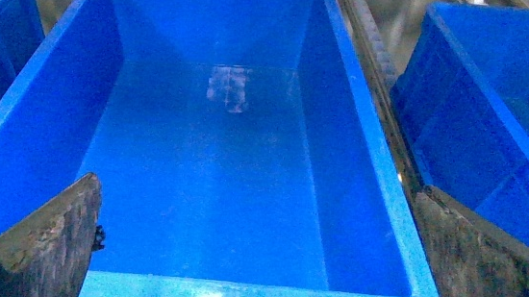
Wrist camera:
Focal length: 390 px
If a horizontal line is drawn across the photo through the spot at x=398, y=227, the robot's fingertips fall above it.
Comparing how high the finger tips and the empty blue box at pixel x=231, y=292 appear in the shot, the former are higher.
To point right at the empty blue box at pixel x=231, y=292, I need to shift 0.003 metres to the left and 0.131 metres down.
